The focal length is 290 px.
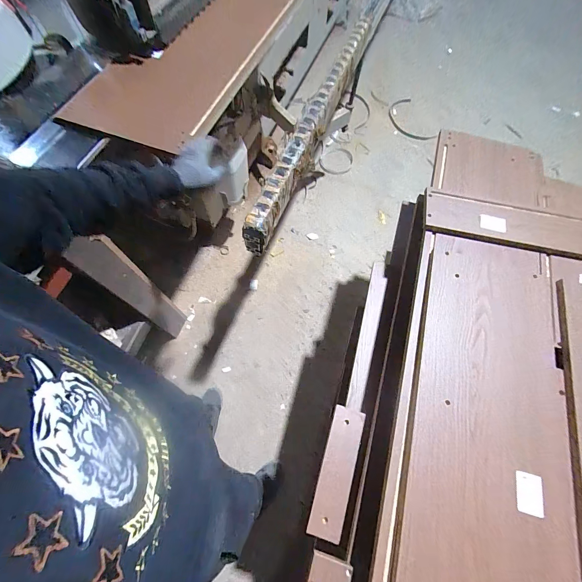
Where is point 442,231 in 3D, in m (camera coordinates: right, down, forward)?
(0.381, -0.151, 0.741)

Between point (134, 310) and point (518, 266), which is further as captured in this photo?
point (134, 310)

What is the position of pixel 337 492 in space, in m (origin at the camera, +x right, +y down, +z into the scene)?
(0.101, 0.441, 0.642)

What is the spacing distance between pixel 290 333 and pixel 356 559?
1026 millimetres

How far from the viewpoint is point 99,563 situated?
182 millimetres

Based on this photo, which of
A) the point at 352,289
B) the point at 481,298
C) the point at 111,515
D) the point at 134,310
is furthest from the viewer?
the point at 352,289

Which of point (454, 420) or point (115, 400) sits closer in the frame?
point (115, 400)

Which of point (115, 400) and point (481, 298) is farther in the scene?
point (481, 298)

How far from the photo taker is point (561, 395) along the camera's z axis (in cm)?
58.7

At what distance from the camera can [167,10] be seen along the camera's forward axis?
767 mm

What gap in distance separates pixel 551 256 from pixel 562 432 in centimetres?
40.2

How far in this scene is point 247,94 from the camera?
1190 mm

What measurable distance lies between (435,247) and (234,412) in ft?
3.773

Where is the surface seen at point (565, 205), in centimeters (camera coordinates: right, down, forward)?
(73.1, -22.6, 78.2)

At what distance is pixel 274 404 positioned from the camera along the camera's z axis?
1.412 metres

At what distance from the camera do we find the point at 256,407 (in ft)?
4.627

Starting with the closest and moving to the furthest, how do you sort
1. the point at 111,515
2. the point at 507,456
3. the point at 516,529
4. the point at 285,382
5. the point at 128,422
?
the point at 111,515 < the point at 128,422 < the point at 516,529 < the point at 507,456 < the point at 285,382

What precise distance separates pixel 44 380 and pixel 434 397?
1.946ft

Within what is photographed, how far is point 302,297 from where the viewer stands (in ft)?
5.366

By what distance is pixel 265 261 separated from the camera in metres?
1.673

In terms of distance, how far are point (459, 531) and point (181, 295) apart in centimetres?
147.5

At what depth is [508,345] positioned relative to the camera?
2.030 ft

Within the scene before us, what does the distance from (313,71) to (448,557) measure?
245.7cm
